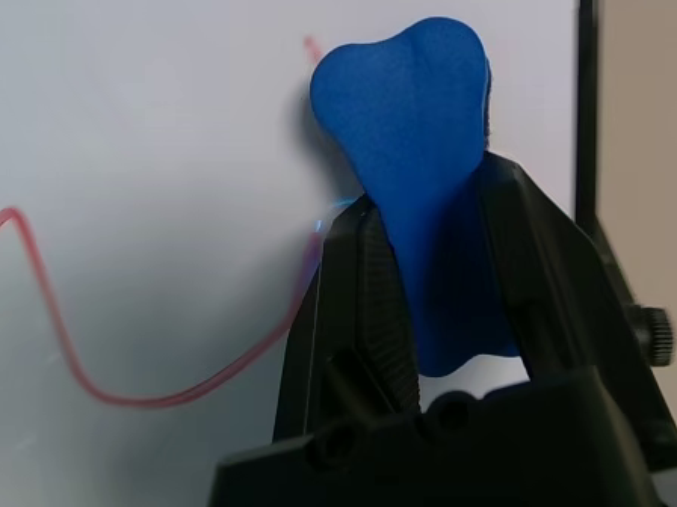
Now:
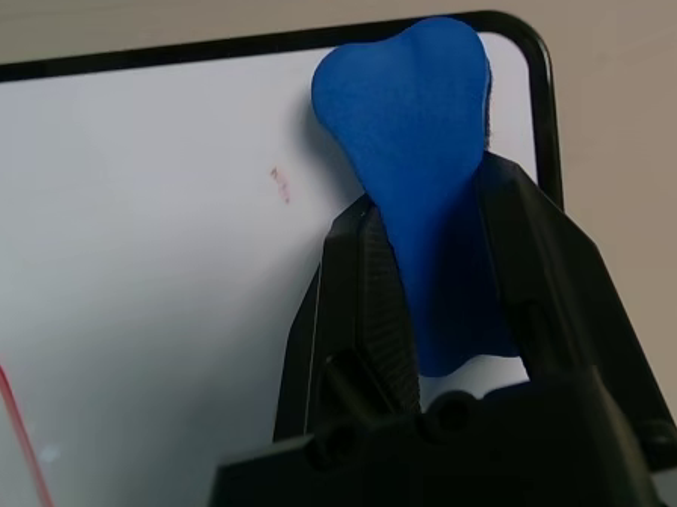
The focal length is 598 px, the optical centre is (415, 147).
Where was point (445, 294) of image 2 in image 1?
moved
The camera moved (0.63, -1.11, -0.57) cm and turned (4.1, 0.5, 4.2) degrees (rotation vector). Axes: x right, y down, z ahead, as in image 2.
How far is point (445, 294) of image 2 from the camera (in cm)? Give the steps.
Match in image 1: it moved, so can't triangulate
Depth by eye ≈ 12.6 cm
